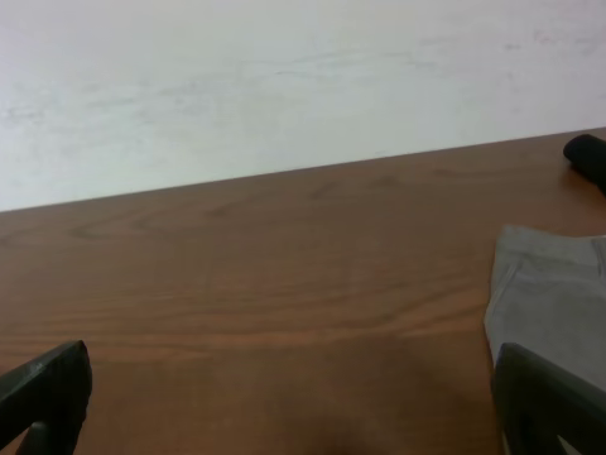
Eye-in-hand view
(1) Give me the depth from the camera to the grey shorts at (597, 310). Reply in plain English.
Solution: Seen from the camera, the grey shorts at (597, 310) lie at a depth of 30.7 cm.
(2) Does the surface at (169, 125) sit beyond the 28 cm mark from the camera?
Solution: yes
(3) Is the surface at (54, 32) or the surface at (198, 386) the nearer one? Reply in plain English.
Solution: Of the surface at (54, 32) and the surface at (198, 386), the camera is closer to the surface at (198, 386).
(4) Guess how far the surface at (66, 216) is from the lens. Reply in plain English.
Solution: The distance between the lens and the surface at (66, 216) is 59.5 cm.
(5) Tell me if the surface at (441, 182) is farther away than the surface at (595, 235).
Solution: yes
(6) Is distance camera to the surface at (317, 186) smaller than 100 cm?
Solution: yes
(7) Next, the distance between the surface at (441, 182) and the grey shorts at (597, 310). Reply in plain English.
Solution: In the real scene, the surface at (441, 182) and the grey shorts at (597, 310) are separated by 24.6 cm, point to point.
